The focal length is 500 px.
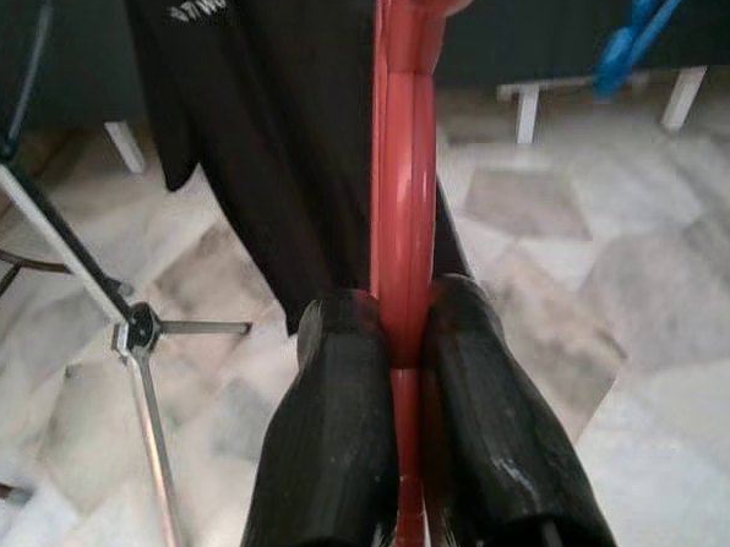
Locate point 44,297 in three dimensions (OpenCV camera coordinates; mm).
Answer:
(-735, 56, 1114)

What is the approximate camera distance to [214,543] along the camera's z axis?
720mm

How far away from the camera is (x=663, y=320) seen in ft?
2.94

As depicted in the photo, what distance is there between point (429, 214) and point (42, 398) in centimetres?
107.9

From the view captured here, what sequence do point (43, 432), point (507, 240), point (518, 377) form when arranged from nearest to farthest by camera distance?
point (518, 377) → point (43, 432) → point (507, 240)

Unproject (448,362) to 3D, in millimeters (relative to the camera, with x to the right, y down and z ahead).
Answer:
(12, 13, 70)

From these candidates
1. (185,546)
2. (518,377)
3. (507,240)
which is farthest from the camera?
(507,240)

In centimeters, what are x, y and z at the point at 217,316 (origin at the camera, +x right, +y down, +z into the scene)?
(-30.8, 8.9, 102.3)

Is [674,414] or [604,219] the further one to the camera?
[604,219]

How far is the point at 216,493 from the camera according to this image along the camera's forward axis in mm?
772

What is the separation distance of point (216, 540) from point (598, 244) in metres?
0.90

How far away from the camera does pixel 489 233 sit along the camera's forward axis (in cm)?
109.3

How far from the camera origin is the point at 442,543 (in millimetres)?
67

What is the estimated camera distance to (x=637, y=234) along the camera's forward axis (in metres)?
1.04

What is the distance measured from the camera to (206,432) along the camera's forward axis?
84.7cm

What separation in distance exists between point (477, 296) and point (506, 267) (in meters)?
0.97

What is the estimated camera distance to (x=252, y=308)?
1.03 metres

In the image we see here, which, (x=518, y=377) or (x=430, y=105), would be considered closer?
(x=518, y=377)

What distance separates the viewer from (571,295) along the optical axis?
952 millimetres

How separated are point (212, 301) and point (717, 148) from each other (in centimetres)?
125.5

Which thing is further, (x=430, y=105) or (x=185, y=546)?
(x=185, y=546)

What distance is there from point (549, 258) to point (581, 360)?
246 millimetres

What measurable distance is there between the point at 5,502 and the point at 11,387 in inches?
9.46
